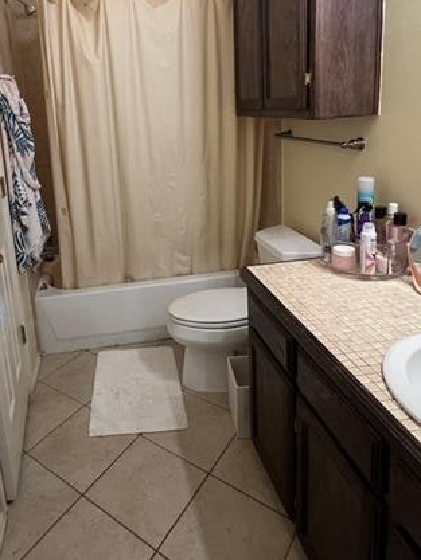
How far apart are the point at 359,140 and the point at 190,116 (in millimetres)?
1022

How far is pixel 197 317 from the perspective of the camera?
200 centimetres

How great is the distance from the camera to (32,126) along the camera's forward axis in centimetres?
228

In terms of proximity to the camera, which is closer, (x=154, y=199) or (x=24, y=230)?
(x=24, y=230)

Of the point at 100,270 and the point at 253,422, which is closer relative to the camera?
the point at 253,422

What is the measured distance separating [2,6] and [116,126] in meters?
0.88

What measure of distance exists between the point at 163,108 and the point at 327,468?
1.81 metres

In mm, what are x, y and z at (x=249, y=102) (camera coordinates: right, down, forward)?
(194, -894, 1961)

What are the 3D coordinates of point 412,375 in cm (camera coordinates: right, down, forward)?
(43, 19, 105)

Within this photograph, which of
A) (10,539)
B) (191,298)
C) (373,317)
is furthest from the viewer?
(191,298)

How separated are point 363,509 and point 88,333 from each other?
68.7 inches

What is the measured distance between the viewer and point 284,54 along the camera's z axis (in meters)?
1.54

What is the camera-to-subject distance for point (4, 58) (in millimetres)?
1822

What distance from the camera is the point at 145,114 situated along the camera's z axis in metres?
2.17

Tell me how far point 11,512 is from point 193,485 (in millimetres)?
670

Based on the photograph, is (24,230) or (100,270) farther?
(100,270)

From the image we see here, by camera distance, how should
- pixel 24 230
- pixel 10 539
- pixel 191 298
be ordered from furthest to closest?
pixel 191 298 → pixel 24 230 → pixel 10 539

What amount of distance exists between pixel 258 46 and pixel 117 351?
1.82m

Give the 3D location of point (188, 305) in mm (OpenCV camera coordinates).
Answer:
(-123, 104, 2104)

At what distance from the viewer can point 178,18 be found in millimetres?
2003

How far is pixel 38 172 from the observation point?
92.6 inches

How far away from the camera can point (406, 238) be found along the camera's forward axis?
1.45m

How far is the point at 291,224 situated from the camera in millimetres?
2291
